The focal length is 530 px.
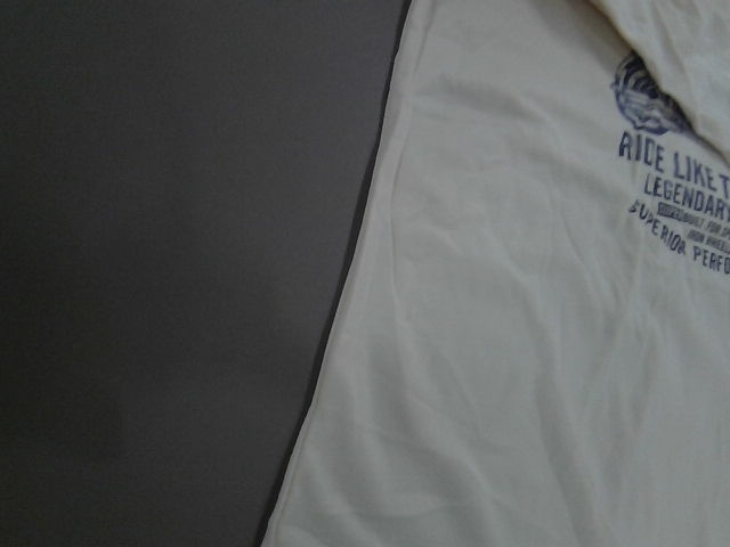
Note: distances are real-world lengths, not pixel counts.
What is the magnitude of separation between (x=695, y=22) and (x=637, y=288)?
0.179m

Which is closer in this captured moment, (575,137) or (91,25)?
(91,25)

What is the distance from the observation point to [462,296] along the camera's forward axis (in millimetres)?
248

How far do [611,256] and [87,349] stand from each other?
0.253 metres

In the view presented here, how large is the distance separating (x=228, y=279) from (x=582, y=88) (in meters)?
0.216

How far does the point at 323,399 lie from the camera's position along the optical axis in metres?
0.218

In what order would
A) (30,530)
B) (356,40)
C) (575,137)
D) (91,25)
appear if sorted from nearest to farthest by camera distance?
(30,530), (91,25), (356,40), (575,137)

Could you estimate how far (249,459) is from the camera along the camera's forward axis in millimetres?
207

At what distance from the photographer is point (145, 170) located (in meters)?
0.203

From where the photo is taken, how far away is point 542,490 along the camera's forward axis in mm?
253

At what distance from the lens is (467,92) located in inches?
10.23

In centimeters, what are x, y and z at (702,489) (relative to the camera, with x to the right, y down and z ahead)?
(18.6, 11.8, 29.1)

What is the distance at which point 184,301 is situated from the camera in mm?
204

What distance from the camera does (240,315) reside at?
211 mm

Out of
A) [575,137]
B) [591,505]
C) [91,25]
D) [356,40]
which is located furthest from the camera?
[575,137]

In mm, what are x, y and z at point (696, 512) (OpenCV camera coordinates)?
(181, 129, 288)

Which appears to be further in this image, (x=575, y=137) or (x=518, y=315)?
(x=575, y=137)

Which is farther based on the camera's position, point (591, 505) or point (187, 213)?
point (591, 505)

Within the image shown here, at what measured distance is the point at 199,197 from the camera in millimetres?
210

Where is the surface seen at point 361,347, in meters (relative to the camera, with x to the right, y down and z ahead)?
(-0.002, 0.030, 0.227)

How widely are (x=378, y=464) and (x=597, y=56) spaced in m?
0.248

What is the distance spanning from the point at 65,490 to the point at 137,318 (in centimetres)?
6.3

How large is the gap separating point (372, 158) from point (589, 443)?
17.7 centimetres
